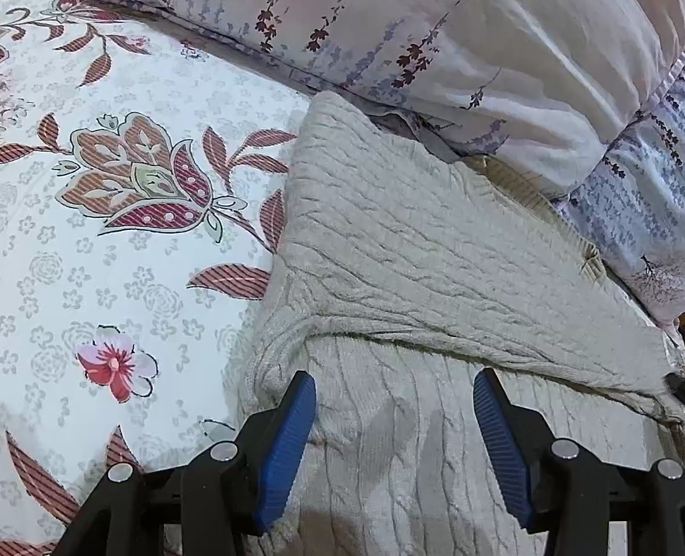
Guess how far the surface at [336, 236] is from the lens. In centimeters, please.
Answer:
16.0 centimeters
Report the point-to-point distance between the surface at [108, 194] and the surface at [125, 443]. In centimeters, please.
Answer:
9.5 centimeters
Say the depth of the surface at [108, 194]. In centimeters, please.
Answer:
12.6 centimeters
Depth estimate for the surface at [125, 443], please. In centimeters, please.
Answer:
8.7 centimeters
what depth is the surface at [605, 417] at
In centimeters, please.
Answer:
20.9 centimeters
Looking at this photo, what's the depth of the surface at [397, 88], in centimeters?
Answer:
23.4 centimeters
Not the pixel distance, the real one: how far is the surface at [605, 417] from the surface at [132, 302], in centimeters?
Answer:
29.7 centimeters
